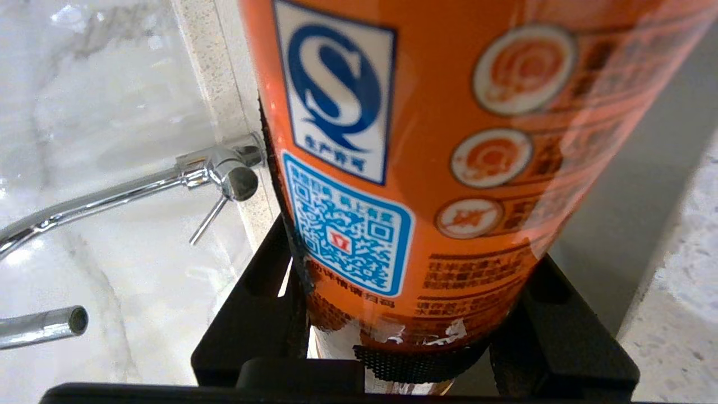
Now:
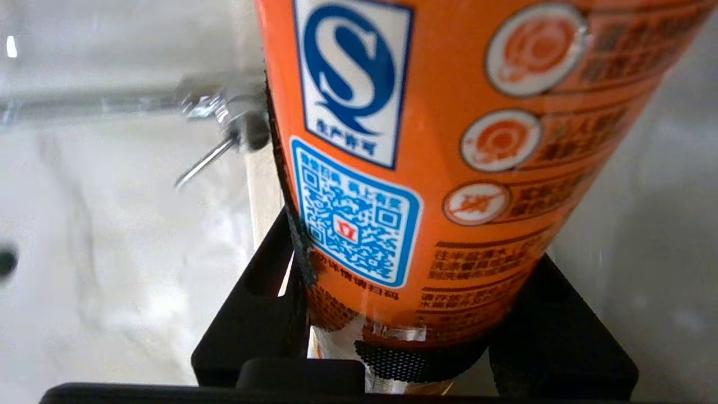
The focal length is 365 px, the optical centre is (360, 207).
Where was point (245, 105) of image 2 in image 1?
[231, 164]
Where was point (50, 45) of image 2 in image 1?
[67, 161]
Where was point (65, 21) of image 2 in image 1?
[76, 140]
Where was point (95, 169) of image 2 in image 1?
[116, 256]
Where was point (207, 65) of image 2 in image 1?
[192, 146]
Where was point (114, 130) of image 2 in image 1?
[126, 219]
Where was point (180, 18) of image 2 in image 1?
[164, 115]
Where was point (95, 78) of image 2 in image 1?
[105, 178]
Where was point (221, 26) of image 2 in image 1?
[197, 112]
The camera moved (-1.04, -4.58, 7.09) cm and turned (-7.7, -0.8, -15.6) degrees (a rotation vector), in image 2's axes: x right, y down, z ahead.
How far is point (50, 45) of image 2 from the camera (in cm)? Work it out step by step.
Same point in image 1: (67, 161)
Lens distortion: small
Without the rotation = (67, 161) rotated by (7.7, 0.8, 15.6) degrees = (94, 31)
Shift in x = 94 - 50 = 44 px
Pixels from centre = 94 - 360 = -266 px
Depth = (focal length * move right - pixels from centre * move ahead) / shift = (365 * (-1.04) - (-266) * 7.09) / 44 = (-379.6 - (-1885.94)) / 44 = 1506.34 / 44 = 34.2 cm
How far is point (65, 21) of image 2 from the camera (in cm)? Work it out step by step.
Same point in image 1: (76, 140)
Lens distortion: small
Without the rotation = (76, 140) rotated by (7.7, 0.8, 15.6) degrees = (107, 12)
Shift in x = 107 - 65 = 42 px
Pixels from centre = 107 - 360 = -253 px
Depth = (focal length * move right - pixels from centre * move ahead) / shift = (365 * (-1.04) - (-253) * 7.09) / 42 = (-379.6 - (-1793.77)) / 42 = 1414.17 / 42 = 33.7 cm
